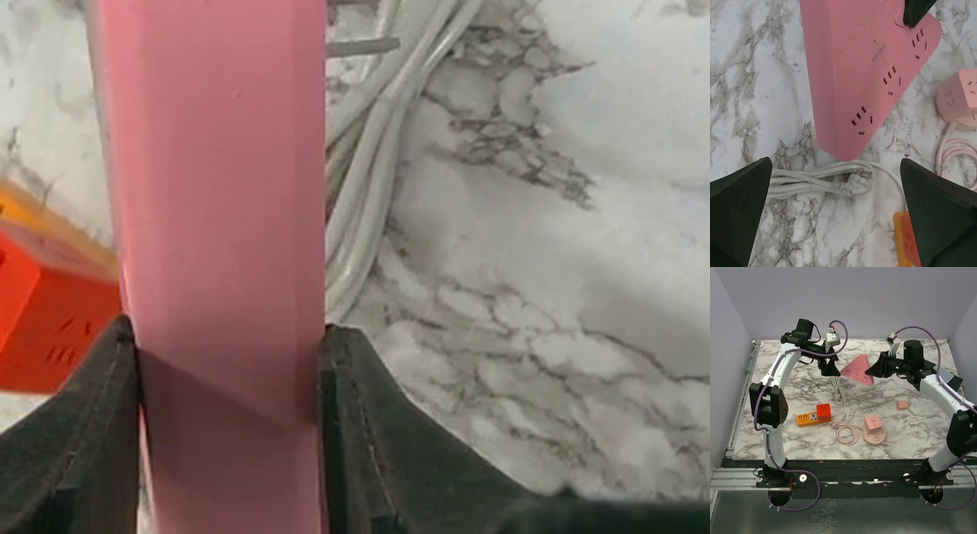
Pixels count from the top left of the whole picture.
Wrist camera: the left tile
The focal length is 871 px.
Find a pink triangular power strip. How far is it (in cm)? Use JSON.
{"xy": [199, 138], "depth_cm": 11.9}
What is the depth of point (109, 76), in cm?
11.5
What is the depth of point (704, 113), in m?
0.314
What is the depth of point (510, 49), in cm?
36.0
